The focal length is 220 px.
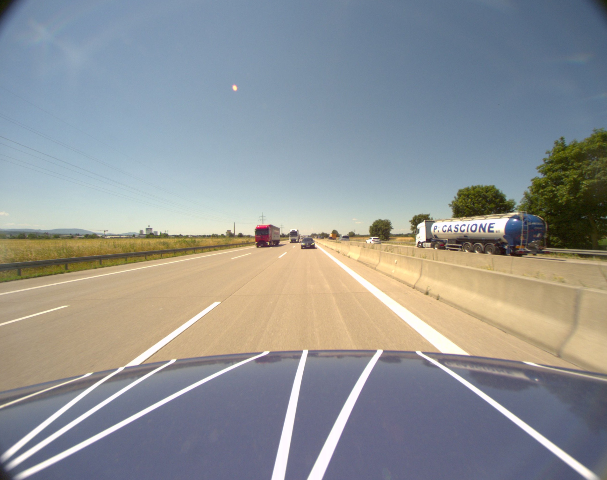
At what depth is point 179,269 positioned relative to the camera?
12.7 m

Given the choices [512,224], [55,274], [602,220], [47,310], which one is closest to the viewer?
[47,310]

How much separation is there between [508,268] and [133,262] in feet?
75.9

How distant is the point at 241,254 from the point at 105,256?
10.4 metres

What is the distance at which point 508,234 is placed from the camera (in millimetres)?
17161

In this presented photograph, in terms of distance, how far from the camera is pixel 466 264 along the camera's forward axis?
7.37 m

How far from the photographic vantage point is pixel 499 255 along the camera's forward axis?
17795mm

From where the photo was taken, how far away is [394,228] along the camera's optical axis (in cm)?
7639

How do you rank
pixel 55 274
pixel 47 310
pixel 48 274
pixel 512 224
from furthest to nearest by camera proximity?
pixel 512 224
pixel 48 274
pixel 55 274
pixel 47 310

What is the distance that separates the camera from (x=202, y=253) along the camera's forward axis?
87.2 feet

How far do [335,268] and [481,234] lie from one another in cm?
1695

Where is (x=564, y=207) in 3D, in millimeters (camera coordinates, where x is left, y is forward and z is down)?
(-25770, 21435, -3243)

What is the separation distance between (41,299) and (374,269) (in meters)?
11.5

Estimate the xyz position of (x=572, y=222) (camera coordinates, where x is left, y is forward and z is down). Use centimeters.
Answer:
(-1747, 1411, -112)

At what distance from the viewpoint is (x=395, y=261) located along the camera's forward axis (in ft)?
25.8

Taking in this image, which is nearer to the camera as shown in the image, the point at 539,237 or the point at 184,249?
the point at 539,237

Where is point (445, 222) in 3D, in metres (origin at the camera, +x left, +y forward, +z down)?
(-17.74, 27.29, -2.21)

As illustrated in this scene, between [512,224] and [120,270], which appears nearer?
[120,270]

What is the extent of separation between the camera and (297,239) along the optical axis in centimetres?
6417

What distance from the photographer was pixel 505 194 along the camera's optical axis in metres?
31.0

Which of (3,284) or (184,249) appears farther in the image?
(184,249)

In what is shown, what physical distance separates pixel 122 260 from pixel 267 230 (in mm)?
23166

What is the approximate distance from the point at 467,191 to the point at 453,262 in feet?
107
